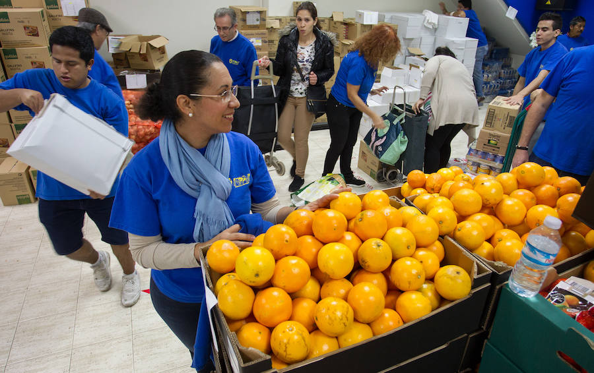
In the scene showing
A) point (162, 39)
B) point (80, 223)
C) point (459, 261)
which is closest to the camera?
point (459, 261)

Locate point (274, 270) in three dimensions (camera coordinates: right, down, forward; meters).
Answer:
(-0.07, 0.25, 1.08)

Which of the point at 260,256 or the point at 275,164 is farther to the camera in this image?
the point at 275,164

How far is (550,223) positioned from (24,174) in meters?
4.47

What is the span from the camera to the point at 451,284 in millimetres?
1070

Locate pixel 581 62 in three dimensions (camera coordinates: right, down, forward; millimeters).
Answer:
(1806, -791, 2311)

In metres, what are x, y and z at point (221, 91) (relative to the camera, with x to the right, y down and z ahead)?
(-0.29, -0.36, 1.37)

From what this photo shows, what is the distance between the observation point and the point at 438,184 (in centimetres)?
166

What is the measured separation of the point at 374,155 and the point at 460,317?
3.41 m

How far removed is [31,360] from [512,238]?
274 cm

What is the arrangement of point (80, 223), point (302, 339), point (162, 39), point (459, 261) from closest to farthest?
point (302, 339), point (459, 261), point (80, 223), point (162, 39)

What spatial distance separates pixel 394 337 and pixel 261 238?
497mm

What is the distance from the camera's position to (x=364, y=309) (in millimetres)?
1010

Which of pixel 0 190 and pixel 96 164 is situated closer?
pixel 96 164

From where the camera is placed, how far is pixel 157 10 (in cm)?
545

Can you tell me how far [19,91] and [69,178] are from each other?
57cm

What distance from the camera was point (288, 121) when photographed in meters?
4.08

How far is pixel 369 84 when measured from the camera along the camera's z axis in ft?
12.0

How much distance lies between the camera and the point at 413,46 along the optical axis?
6.86 metres

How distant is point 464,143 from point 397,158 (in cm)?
242

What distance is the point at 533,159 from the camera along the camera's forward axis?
107 inches

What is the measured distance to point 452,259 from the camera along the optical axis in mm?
1276

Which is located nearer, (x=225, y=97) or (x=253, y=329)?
(x=253, y=329)
